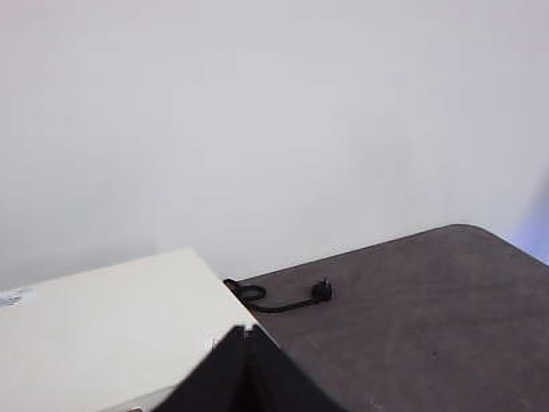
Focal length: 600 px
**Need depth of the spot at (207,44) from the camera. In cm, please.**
~81.5 centimetres

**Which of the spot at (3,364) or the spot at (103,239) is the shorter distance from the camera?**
The spot at (3,364)

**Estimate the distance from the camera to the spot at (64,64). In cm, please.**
~72.7 centimetres

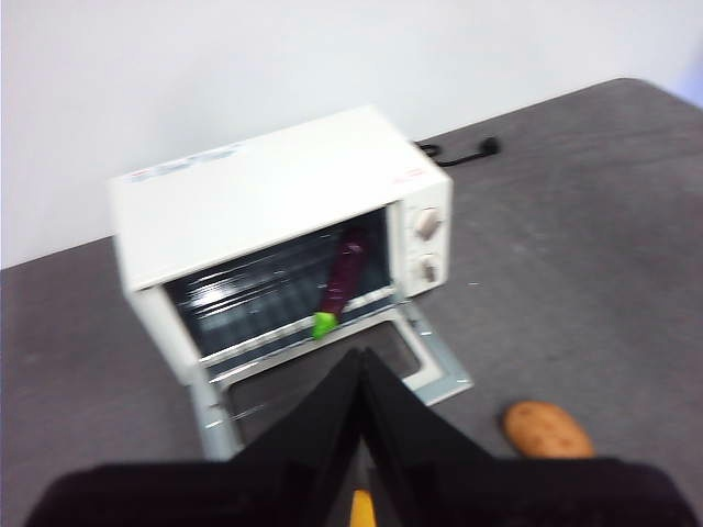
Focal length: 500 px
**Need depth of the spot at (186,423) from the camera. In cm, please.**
~60.2 centimetres

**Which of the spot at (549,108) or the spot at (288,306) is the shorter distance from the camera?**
The spot at (288,306)

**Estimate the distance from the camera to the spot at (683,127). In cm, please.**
~96.4 centimetres

